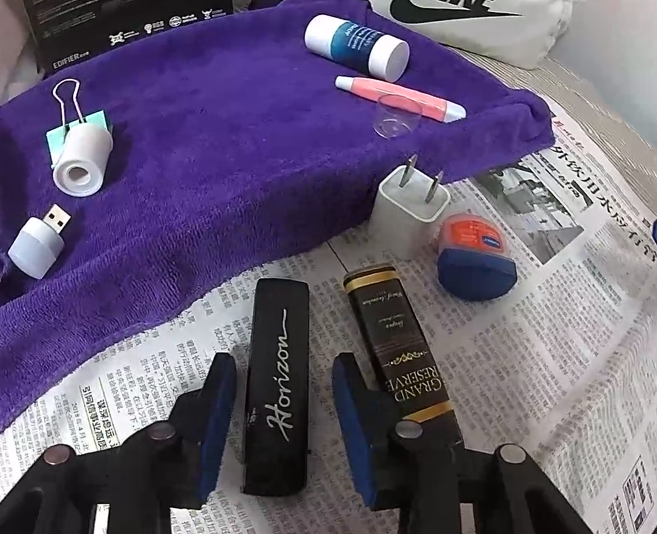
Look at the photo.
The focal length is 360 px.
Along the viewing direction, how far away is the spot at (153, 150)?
Around 17.6 cm.
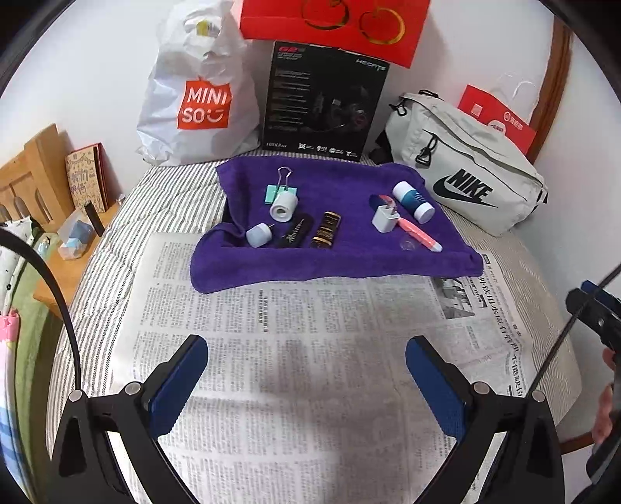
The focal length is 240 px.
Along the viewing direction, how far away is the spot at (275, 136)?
Around 41.6 cm.
